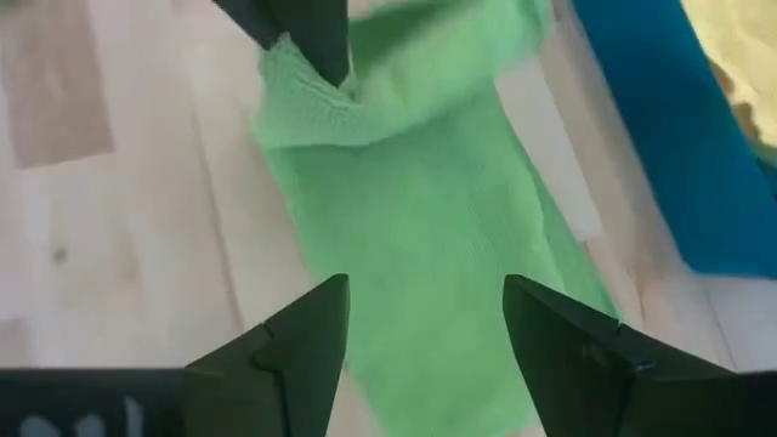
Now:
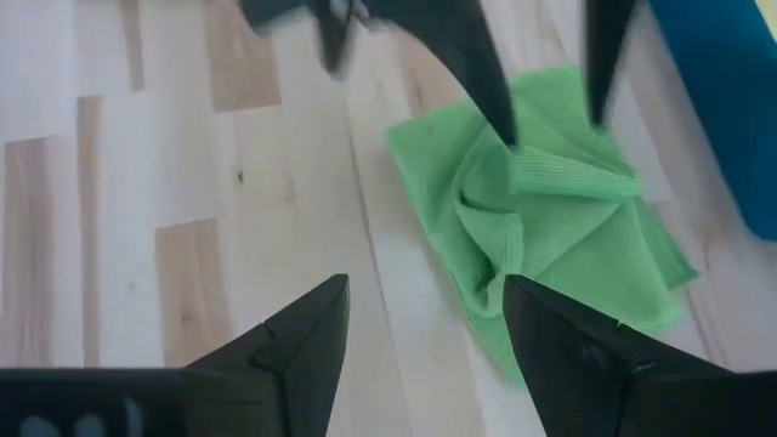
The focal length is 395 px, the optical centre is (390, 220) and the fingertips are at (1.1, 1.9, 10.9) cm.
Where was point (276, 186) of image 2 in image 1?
[114, 259]
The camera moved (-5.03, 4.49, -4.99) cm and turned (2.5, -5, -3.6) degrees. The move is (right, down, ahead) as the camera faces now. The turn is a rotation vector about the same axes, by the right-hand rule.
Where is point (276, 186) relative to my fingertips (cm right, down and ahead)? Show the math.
Same point in image 1: (114, 259)
Lens distortion: small
With the camera's turn undone = (114, 259) rotated by (-2.5, 5, 3.6) degrees = (159, 258)
Parallax in x = 159 - 276 = -117 px
Pixels from centre = 159 - 390 = -231 px
Depth = (focal length * move right - pixels from centre * move ahead) / parallax = (395 * (-5.03) - (-231) * (-4.99)) / (-117) = (-1986.85 - 1152.69) / (-117) = -3139.54 / (-117) = 26.8 cm
Right of the camera = (x - centre x) * depth / focal length = (276 - 390) * 26.8 / 395 = -7.7 cm
Down from the camera = (y - centre y) * depth / focal length = (186 - 220) * 26.8 / 395 = -2.3 cm
Offset = (right, down, depth) - fingertips = (-7.7, -2.3, 26.8) - (1.1, 1.9, 10.9) = (-8.8, -4.2, 15.9) cm
Is that point where the fingertips would close? no
